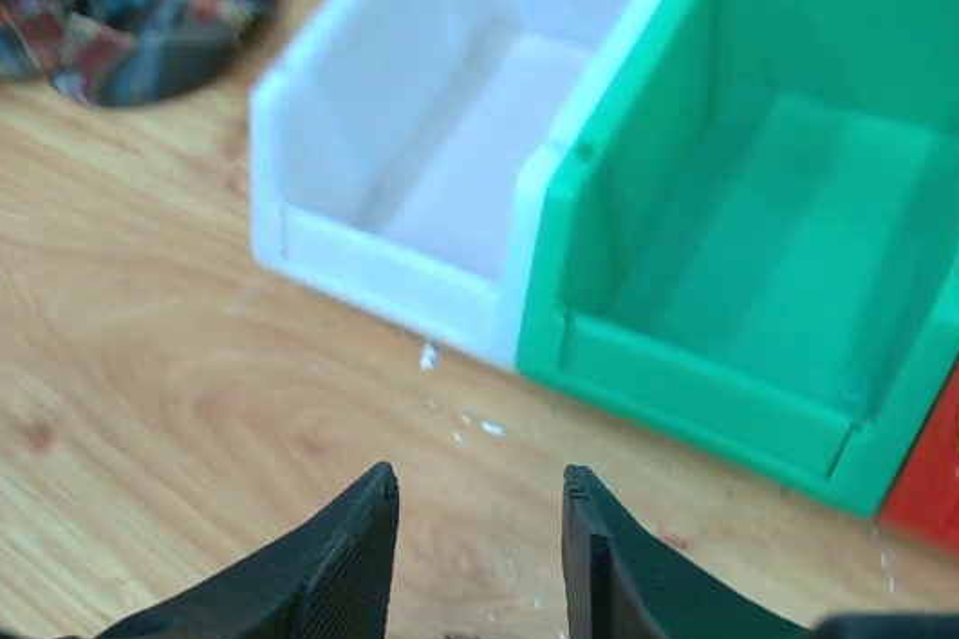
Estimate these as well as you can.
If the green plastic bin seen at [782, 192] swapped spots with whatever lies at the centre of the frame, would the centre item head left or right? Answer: right
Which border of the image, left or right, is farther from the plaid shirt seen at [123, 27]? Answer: right
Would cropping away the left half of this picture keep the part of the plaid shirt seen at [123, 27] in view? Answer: no
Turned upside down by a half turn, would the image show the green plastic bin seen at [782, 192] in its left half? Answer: yes
